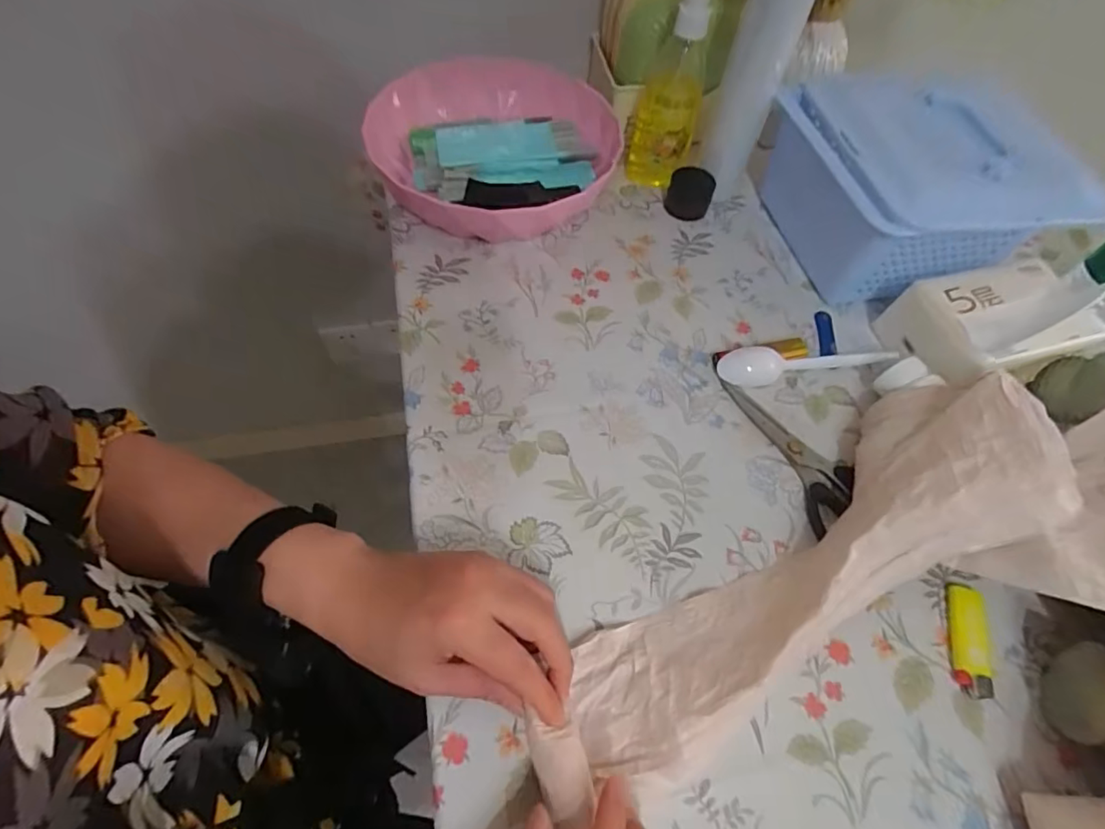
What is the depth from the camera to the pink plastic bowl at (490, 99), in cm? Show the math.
Edges: (364, 149), (621, 149)
True size parallel to the image plane: about 25.5 cm
Apparent size = 621 - 364 = 257 px
Focal length: about 540 px
Depth = focal length * true size / apparent size = 540 * 25.5 / 257 = 53.6 cm
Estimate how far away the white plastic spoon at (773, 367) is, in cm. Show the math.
Edges: (716, 370), (899, 355)
True size parallel to the image plane: about 15.3 cm
Apparent size = sqrt((899 - 716)^2 + (370 - 355)^2) = 184 px
Depth = focal length * true size / apparent size = 540 * 15.3 / 184 = 44.9 cm
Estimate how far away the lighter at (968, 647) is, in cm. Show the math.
Edges: (966, 584), (973, 699)
True size parallel to the image plane: about 7.3 cm
Apparent size = sqrt((973 - 966)^2 + (699 - 584)^2) = 115 px
Depth = focal length * true size / apparent size = 540 * 7.3 / 115 = 34.3 cm
